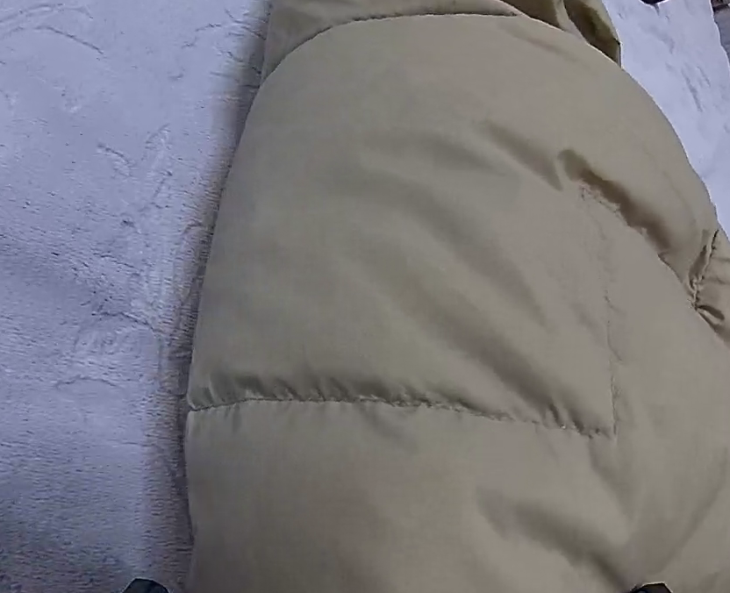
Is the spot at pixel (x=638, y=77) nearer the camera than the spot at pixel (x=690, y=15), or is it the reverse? the spot at pixel (x=638, y=77)
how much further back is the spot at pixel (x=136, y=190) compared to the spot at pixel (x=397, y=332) around 4.6 cm
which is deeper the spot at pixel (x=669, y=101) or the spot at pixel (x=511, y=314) the spot at pixel (x=669, y=101)
